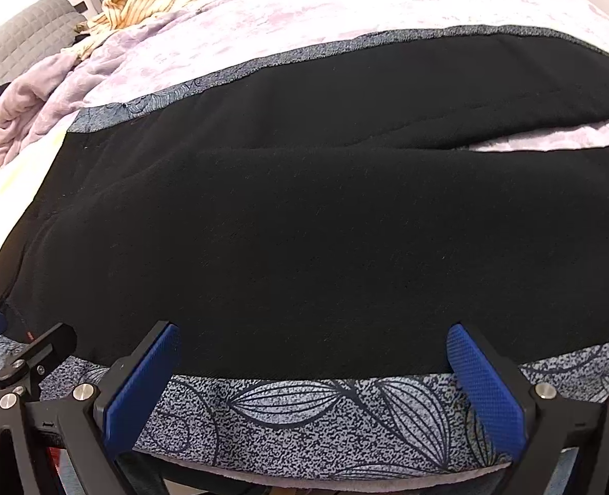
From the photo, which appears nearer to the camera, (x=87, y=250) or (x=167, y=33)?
(x=87, y=250)

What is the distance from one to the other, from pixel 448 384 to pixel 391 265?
0.058 m

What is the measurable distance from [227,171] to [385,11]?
0.334 metres

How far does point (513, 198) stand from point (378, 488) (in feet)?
0.502

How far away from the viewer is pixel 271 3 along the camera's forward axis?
1.391 feet

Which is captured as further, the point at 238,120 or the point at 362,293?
the point at 238,120

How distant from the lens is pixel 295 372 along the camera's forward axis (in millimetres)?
134

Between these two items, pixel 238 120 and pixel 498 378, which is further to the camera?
pixel 238 120

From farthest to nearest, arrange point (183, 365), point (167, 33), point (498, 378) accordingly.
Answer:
point (167, 33)
point (183, 365)
point (498, 378)

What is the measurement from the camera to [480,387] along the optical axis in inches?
3.22

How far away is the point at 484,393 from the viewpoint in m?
0.078

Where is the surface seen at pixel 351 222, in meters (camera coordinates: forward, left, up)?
(0.146, -0.022, 0.012)

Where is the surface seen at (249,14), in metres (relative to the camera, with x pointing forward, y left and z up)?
(0.413, 0.095, 0.381)

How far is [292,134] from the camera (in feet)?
0.748

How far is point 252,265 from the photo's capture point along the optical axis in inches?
6.02

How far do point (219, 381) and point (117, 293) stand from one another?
0.087 metres

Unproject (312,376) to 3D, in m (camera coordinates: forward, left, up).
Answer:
(0.131, -0.003, -0.057)

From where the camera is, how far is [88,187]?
26.9cm

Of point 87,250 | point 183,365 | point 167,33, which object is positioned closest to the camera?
point 183,365

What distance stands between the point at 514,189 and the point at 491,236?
2.9 cm

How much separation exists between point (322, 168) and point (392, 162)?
3.5 cm

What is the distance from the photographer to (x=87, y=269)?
183 millimetres

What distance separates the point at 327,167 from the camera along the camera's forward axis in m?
0.154
